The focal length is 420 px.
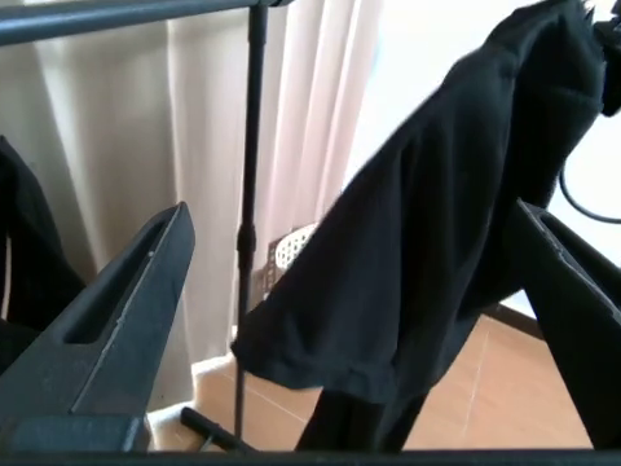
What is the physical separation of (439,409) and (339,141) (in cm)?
98.3

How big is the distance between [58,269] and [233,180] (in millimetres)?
572

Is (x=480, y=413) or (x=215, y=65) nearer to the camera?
(x=215, y=65)

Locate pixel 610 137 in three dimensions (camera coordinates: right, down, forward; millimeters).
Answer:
(883, -280, 1202)

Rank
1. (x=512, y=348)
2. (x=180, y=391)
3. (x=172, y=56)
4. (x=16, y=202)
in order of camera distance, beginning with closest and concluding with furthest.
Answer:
(x=16, y=202) → (x=172, y=56) → (x=180, y=391) → (x=512, y=348)

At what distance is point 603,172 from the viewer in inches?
49.24

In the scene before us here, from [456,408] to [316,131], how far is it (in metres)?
1.033

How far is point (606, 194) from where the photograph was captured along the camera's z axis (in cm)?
127.4

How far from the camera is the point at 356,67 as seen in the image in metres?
1.345

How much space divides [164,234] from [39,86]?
45.9 cm

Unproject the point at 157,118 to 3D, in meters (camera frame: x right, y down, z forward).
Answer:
(-0.238, -0.178, 0.658)

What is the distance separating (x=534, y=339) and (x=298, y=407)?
39.75 inches

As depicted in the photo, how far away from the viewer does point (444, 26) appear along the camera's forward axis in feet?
4.179

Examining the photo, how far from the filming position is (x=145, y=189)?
0.705m

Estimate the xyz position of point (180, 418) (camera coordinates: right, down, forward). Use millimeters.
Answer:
(-382, 548, 1239)

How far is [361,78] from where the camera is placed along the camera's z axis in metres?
1.415

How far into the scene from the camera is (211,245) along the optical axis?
3.195 feet

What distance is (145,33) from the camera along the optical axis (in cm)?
56.0

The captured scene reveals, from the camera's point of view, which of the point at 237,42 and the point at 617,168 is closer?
the point at 237,42

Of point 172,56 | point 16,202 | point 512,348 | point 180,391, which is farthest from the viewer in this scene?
point 512,348

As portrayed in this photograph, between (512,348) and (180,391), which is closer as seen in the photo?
(180,391)

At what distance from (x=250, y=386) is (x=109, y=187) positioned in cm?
92.2

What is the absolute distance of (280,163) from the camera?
1.153 m
